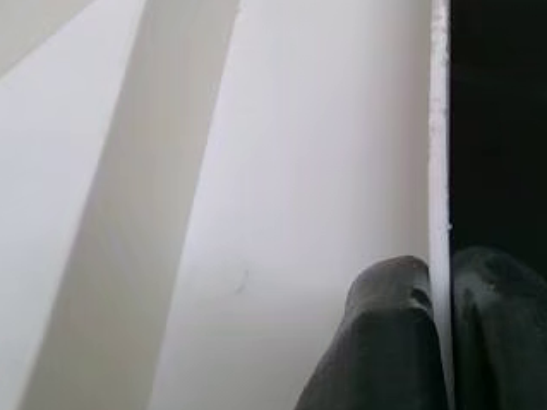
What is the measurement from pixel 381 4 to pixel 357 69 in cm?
2.4

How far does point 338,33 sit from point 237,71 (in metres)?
0.029

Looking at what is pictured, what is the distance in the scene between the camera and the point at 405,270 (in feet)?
0.275

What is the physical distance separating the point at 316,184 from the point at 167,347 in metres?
0.048

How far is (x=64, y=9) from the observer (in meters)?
0.218

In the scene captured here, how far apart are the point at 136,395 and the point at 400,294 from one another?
8.2 centimetres

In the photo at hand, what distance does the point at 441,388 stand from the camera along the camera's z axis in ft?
0.202

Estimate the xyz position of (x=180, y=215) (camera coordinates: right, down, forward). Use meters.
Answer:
(-0.021, 0.002, 0.165)

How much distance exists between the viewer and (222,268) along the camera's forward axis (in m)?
0.156

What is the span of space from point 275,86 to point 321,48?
0.054 ft

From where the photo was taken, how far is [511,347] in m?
0.064

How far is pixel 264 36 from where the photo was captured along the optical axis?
0.640 feet

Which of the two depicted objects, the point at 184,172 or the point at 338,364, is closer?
the point at 338,364

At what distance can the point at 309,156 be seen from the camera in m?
0.167

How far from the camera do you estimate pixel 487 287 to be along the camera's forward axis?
0.074 meters

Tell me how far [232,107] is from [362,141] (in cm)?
3.8

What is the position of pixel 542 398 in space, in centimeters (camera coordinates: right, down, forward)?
(2.4, 1.7, 5.8)

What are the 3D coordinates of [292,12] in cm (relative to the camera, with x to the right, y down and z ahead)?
(0.6, -5.4, 19.8)

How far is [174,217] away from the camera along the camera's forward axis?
0.164m

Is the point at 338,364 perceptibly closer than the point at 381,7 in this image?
Yes
